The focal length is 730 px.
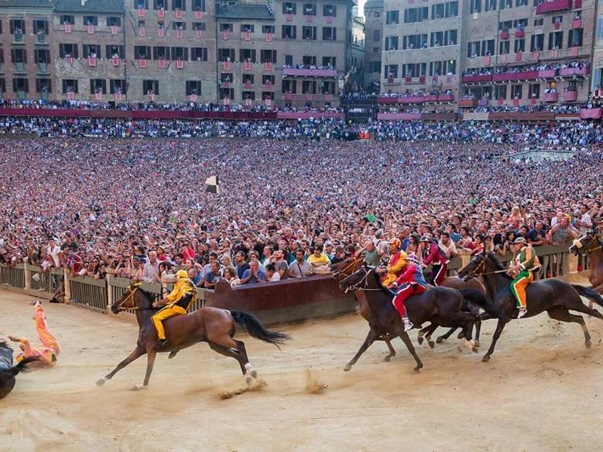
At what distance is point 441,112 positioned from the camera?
68.5m

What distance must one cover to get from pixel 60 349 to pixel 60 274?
574 centimetres

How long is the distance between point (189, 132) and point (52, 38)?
17.1 meters

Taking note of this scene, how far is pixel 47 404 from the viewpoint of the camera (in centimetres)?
1085

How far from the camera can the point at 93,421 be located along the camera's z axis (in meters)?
10.2

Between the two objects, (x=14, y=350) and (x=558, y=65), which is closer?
(x=14, y=350)

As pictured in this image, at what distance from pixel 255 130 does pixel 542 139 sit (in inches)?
1057

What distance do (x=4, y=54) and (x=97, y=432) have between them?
6698 centimetres

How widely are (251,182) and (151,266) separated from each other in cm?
2833

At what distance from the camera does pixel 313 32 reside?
74.5 m

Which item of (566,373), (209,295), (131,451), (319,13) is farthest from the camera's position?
(319,13)

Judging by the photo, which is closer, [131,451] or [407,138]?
[131,451]

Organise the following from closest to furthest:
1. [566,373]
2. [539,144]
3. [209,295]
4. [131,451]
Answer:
[131,451], [566,373], [209,295], [539,144]

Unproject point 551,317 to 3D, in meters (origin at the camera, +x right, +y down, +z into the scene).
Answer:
(4.43, 1.62, 12.91)

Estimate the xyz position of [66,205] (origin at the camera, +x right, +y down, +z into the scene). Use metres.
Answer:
(-11.85, -1.03, 36.70)

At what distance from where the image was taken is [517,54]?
211ft

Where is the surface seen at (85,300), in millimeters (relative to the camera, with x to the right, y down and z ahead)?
(-5454, 1893, 18384)

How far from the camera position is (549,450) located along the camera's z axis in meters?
8.81

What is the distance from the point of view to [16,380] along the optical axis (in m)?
12.1

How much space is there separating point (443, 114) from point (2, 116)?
40.1 m

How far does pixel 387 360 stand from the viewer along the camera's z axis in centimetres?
1268

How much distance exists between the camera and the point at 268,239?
18.7m

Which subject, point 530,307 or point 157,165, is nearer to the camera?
point 530,307
